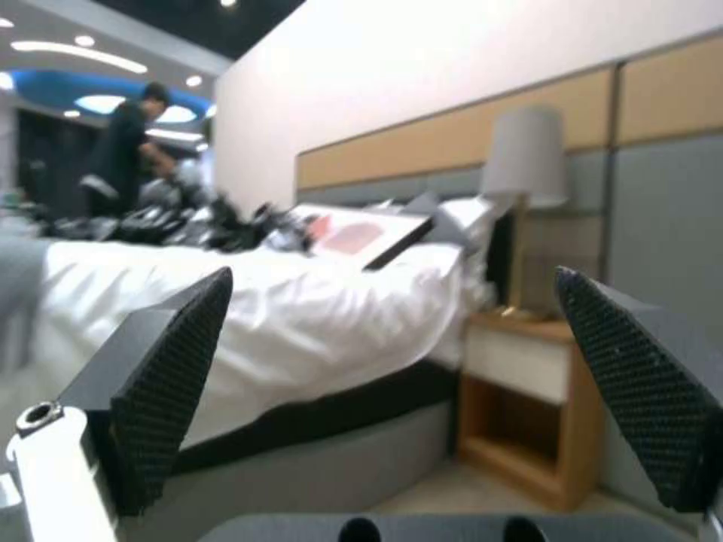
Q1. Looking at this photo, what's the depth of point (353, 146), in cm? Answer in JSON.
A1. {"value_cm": 233.7}

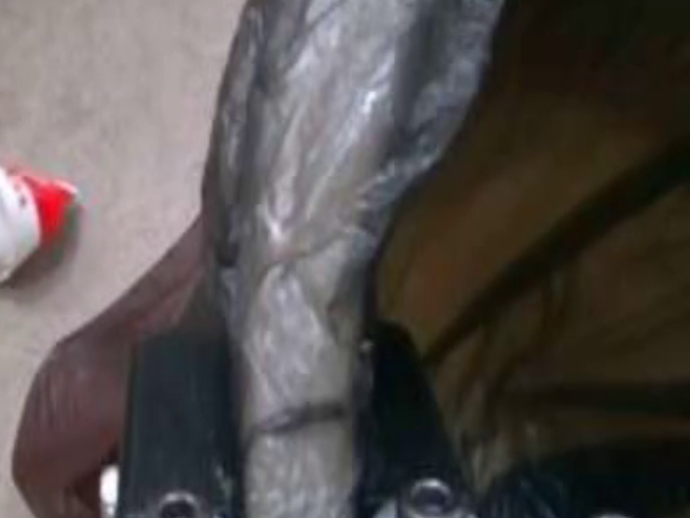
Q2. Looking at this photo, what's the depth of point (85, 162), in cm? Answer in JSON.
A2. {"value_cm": 66.0}

